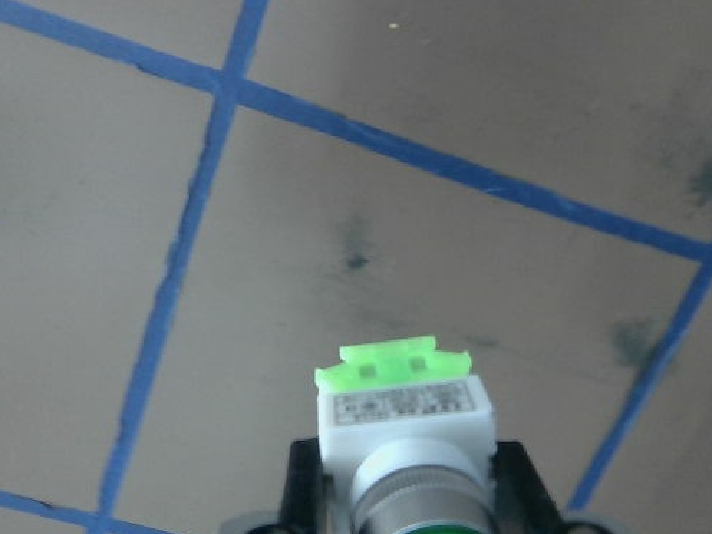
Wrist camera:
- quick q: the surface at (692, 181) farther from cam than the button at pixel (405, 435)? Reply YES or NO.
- YES.
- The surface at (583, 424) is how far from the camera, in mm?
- Roughly 350 millimeters.
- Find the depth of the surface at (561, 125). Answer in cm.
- Roughly 29 centimeters.
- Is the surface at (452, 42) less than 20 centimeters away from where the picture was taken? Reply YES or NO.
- NO.
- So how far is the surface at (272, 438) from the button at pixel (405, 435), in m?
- Roughly 0.21 meters.
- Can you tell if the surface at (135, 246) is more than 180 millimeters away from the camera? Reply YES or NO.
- YES.
